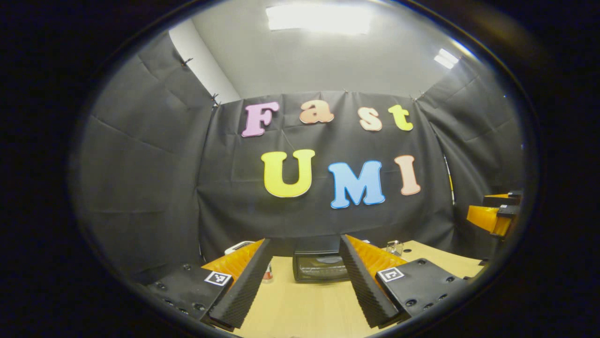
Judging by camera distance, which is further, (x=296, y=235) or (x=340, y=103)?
(x=340, y=103)

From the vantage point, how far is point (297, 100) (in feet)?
4.025

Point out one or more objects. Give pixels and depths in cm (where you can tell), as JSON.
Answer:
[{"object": "oven", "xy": [321, 266], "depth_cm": 50.9}, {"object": "table", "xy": [304, 305]}]

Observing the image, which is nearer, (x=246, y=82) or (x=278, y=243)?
(x=278, y=243)

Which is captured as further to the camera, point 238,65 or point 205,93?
point 238,65

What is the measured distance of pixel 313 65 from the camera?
5.914ft

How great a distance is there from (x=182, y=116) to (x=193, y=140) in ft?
0.808

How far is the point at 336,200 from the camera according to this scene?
88.9 cm

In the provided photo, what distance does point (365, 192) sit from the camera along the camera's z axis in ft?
2.944

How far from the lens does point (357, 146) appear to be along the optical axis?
1005 mm

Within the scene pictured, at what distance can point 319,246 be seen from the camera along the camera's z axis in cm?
59.1

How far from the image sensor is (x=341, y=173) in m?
0.943

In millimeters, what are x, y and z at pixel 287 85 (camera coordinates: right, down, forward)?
(-213, -1690, 2196)

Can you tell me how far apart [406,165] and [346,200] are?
0.569 m

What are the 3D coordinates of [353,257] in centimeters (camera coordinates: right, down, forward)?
(4.2, 7.6, 9.4)

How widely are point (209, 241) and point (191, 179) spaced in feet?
1.682

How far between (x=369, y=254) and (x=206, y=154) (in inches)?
47.83

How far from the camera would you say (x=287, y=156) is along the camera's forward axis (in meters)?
1.014
